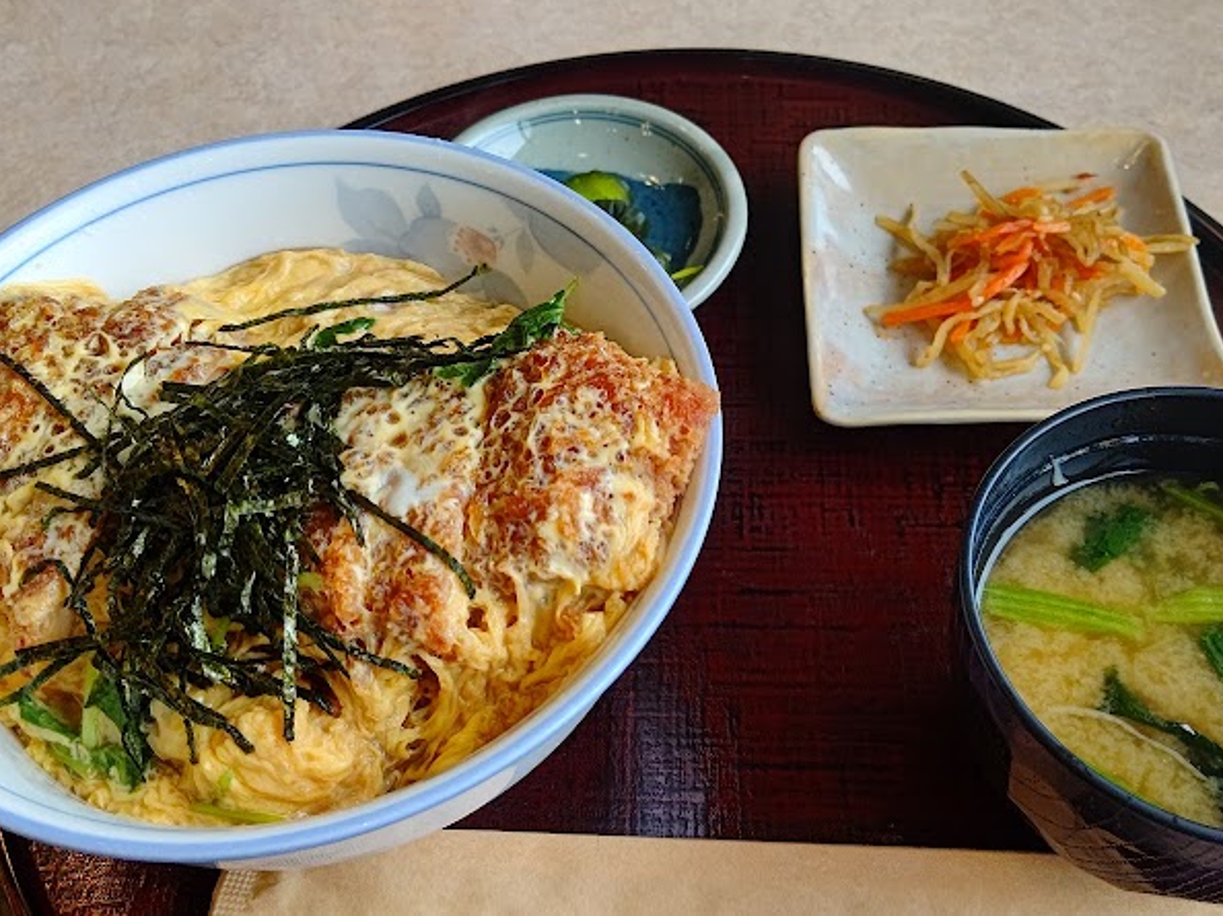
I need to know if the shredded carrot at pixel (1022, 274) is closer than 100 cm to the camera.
yep
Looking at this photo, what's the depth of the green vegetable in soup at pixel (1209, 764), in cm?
30.7 cm
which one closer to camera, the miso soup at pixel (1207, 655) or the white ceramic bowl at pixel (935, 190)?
the miso soup
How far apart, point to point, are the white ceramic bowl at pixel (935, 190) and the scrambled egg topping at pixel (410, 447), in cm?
20.7 cm
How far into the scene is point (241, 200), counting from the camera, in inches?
14.4 in
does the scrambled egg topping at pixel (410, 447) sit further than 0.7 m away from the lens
nope
